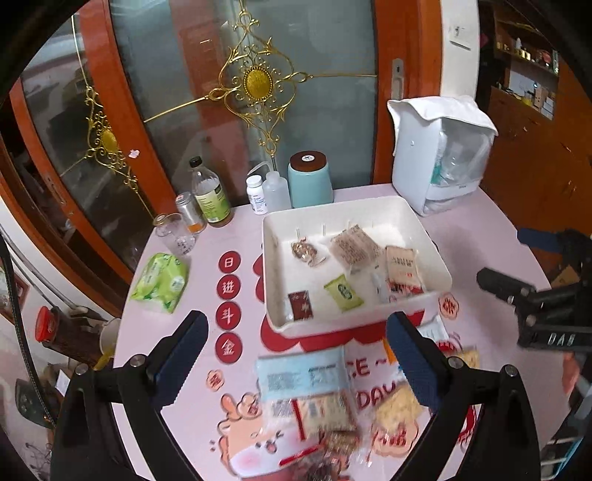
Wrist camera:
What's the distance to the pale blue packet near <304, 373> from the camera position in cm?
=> 31.7
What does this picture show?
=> Robot arms reach over a pink-covered table with a white tray of small snack packets, more packages, bottles and jars, in front of glass doors with wooden frames.
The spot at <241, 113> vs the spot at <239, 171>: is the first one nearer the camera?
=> Yes.
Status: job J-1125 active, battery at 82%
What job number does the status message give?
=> J-1125
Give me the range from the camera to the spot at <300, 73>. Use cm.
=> 40.3
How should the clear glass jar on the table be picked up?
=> Gently, with a light but steady grip.
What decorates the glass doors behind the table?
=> They have ornate gold scrollwork with round medallions.
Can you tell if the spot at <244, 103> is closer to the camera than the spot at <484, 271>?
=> No.
